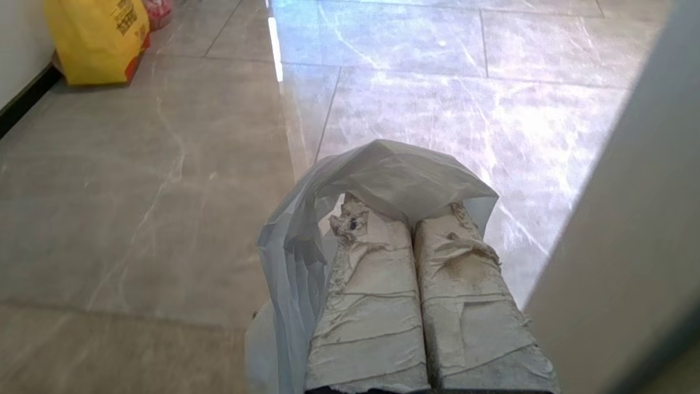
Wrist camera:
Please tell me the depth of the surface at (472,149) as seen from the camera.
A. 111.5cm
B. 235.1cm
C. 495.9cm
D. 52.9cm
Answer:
A
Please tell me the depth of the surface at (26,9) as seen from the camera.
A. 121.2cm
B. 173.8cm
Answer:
A
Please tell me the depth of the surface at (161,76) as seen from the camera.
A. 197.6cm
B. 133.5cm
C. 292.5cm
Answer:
B
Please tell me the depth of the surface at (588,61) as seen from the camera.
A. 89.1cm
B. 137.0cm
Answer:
B
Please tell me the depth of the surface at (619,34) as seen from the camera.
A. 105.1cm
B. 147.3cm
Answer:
B
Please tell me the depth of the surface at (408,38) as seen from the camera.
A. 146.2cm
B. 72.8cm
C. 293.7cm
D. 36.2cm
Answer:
A
